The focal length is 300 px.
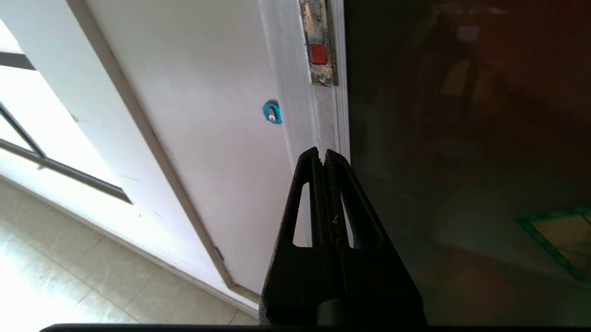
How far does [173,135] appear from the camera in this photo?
32.89 inches

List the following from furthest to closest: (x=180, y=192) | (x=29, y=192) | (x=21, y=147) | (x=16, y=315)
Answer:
(x=29, y=192) → (x=21, y=147) → (x=16, y=315) → (x=180, y=192)

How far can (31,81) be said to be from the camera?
1223 millimetres

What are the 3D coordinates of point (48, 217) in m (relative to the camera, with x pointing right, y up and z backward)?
(-1.846, -0.390, -2.210)

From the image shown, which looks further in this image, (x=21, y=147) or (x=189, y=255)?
(x=21, y=147)

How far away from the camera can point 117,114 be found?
863mm

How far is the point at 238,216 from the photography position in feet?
3.098

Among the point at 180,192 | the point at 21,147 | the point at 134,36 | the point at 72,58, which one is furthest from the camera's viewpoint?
the point at 21,147

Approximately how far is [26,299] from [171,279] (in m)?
0.854

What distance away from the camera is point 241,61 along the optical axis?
549mm

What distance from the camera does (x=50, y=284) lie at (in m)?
1.757

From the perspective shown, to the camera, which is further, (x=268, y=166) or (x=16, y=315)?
(x=16, y=315)

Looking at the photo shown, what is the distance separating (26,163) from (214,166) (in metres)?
1.866

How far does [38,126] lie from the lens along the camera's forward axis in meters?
1.531

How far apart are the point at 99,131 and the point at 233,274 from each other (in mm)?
780

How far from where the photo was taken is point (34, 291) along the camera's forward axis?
68.21 inches

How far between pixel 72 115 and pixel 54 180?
1072 millimetres

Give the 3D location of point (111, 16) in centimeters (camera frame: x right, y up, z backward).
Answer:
(-40.8, 32.8, -65.6)

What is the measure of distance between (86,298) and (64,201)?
741mm

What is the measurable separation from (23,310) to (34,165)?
32.99 inches

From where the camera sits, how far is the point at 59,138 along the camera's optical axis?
1483 mm

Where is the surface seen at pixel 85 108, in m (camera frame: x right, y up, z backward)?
(-0.672, 0.180, -0.946)

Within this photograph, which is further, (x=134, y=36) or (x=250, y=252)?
(x=250, y=252)
